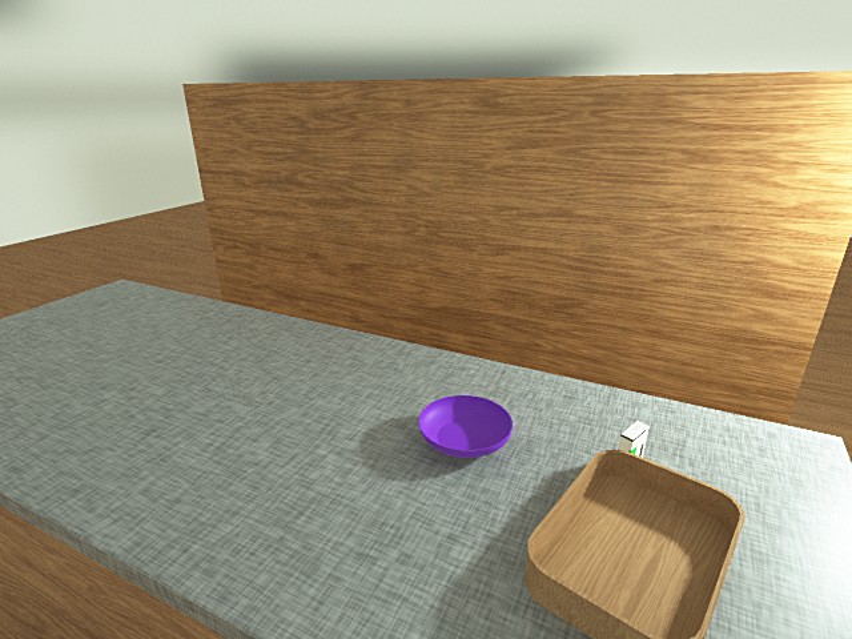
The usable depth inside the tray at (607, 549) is 0.035 m.
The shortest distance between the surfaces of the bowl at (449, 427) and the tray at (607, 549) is 0.099 m.
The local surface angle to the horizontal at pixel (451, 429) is 1 deg.
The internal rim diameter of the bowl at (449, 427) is 0.117 m.
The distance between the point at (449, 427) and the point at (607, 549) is 0.245 m.
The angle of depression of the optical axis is 24 deg.
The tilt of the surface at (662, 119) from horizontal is 90 deg.
